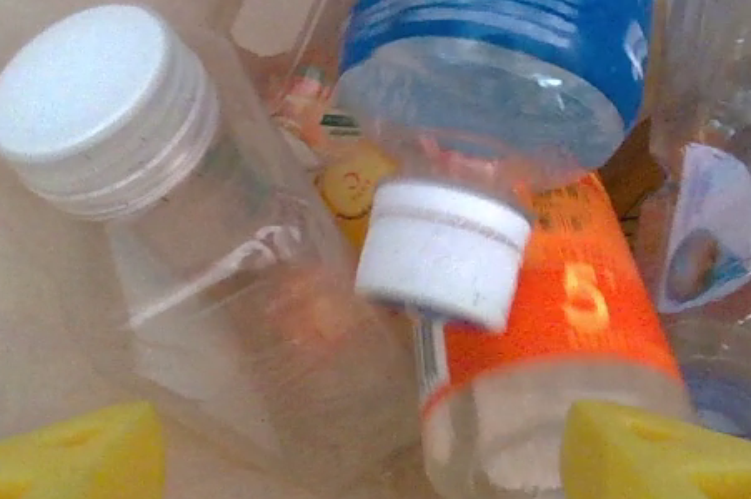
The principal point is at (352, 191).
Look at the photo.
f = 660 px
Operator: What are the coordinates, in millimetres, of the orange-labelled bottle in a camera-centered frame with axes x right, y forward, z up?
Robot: (41, 130, -27)
